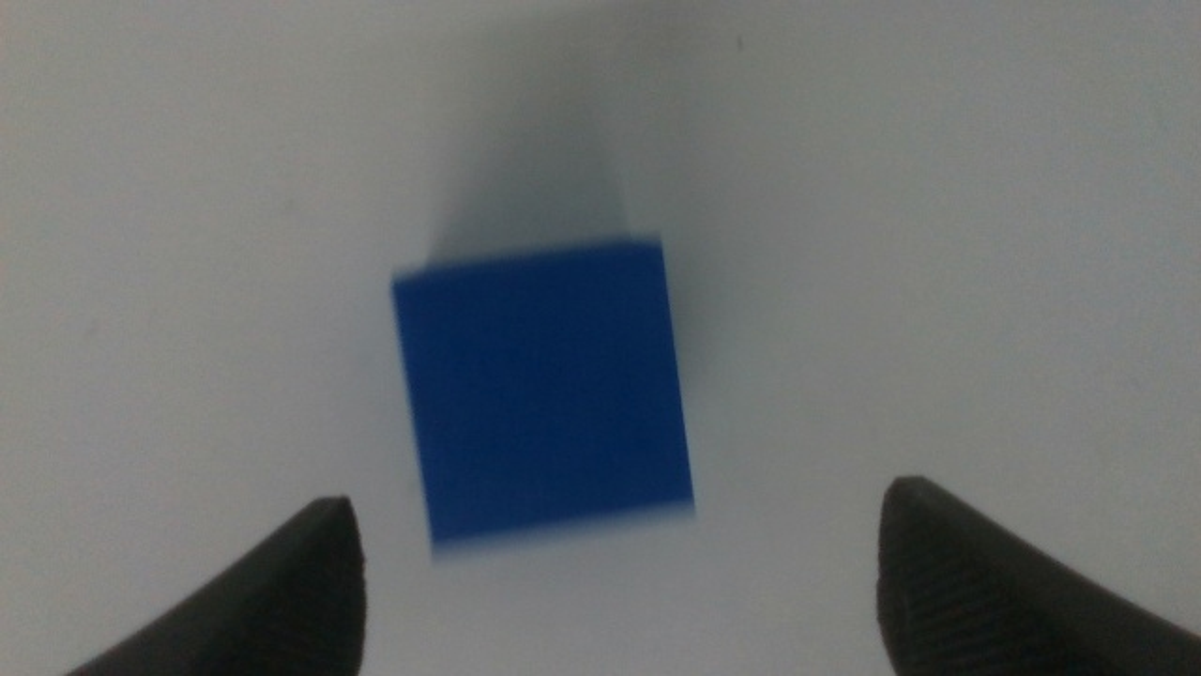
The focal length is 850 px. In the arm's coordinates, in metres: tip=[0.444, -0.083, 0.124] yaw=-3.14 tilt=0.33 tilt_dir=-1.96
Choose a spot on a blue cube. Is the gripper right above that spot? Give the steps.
Blue cube: at (535, 331)
Going straight down, the gripper lands at: (590, 482)
Offset right in the image ≈ -0.010 m
Offset up in the image ≈ 0.031 m
Image right, in the arm's axes = (cos(yaw), sin(yaw)) = (cos(-3.14), sin(-3.14)) = (-1.000, -0.002)
Image up, in the arm's axes = (-sin(yaw), cos(yaw)) = (0.002, -1.000)
Move = offset right * image right + offset up * image up = -0.010 * (-1.000, -0.002) + 0.031 * (0.002, -1.000) = (0.010, -0.031) m
Goal = tip + move = (0.444, -0.083) + (0.010, -0.031) = (0.454, -0.114) m
Distance to move = sqrt(0.010^2 + (-0.031)^2) = 0.033 m
Lined up (within 0.02 m)? 0.033 >= 0.02, so no
